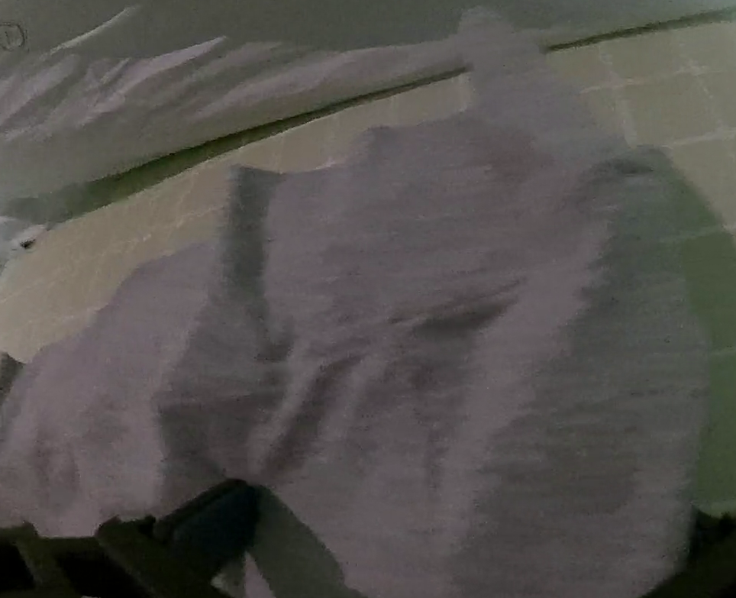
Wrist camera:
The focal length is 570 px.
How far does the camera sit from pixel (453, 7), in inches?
Depth: 10.6 in.
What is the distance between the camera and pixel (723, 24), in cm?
It's 23.8 cm away.
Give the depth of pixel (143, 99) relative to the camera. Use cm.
About 36.7 cm.
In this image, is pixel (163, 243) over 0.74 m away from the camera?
No.
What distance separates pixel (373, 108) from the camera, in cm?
About 34.1 cm from the camera.
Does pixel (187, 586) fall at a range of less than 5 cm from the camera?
No.
